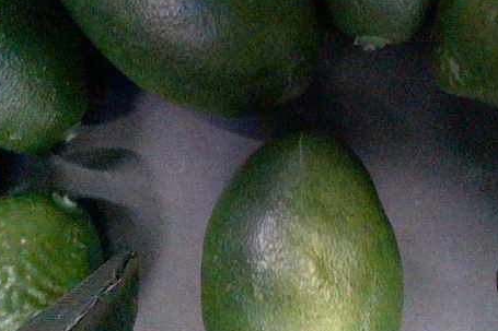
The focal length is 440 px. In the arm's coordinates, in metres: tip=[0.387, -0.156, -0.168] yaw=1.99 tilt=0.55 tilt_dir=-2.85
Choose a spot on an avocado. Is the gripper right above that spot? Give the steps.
Avocado: pixel (302, 279)
Going straight down, the gripper lands at: (314, 263)
Offset right in the image ≈ -0.003 m
Offset up in the image ≈ -0.004 m
Image right, in the arm's axes = (cos(yaw), sin(yaw)) = (cos(1.99), sin(1.99)) = (-0.407, 0.913)
Image up, in the arm's axes = (-sin(yaw), cos(yaw)) = (-0.913, -0.407)
Move = offset right · image right + offset up · image up = -0.003 · (-0.407, 0.913) + (-0.004) · (-0.913, -0.407) = (0.005, -0.001) m
New position = tip + move = (0.387, -0.156) + (0.005, -0.001) = (0.392, -0.157) m
Distance to move = √(0.005² + (-0.001)²) = 0.005 m
Lined up (within 0.02 m)? 0.005 < 0.02, so yes
